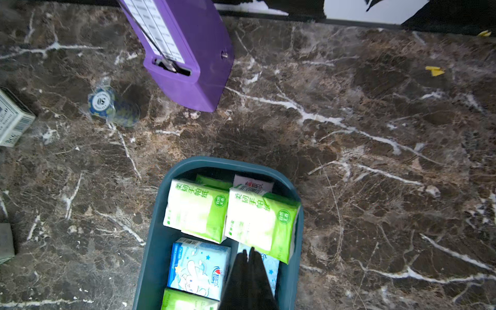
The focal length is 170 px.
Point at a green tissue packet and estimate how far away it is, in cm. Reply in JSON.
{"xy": [178, 300], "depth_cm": 21.3}
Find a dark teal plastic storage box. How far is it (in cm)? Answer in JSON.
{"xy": [285, 297], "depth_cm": 17.4}
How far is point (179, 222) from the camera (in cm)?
19.6
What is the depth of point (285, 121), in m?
0.26
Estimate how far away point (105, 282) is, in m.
0.26
